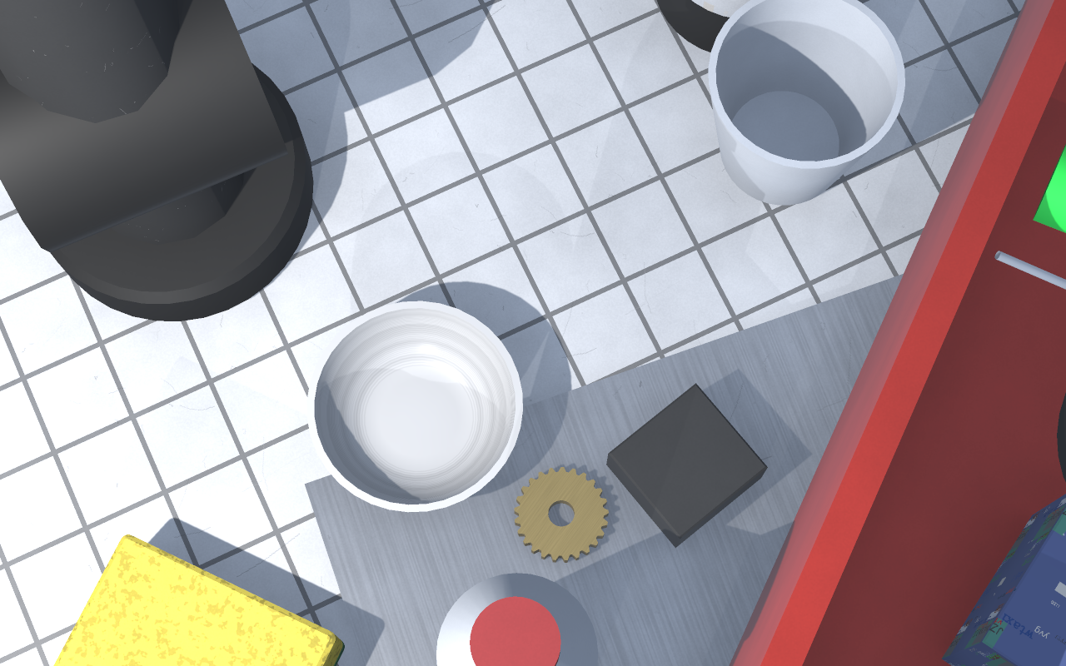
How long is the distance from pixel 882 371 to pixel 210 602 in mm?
273

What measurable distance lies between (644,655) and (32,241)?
1.029 ft

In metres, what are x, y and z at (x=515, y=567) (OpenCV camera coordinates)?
(-0.007, 0.096, 0.758)

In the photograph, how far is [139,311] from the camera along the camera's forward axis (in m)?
0.773

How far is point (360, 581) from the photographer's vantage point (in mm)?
757

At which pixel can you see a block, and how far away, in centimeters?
(685, 464), 74.2 centimeters

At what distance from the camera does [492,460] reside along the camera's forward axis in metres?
0.748

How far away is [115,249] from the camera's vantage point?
2.493 ft

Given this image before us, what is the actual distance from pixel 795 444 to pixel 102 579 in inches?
11.22

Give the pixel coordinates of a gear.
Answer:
(552, 534)

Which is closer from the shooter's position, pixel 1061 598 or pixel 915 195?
pixel 1061 598

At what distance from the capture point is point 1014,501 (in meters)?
0.763

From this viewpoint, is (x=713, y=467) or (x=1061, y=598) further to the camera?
(x=713, y=467)

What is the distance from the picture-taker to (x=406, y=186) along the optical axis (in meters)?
0.803

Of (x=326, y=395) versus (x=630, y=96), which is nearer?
(x=326, y=395)

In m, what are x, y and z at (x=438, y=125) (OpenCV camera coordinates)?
(-0.041, -0.091, 0.810)

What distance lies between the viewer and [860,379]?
750mm

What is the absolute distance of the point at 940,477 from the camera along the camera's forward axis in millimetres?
766

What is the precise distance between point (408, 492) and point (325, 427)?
43mm
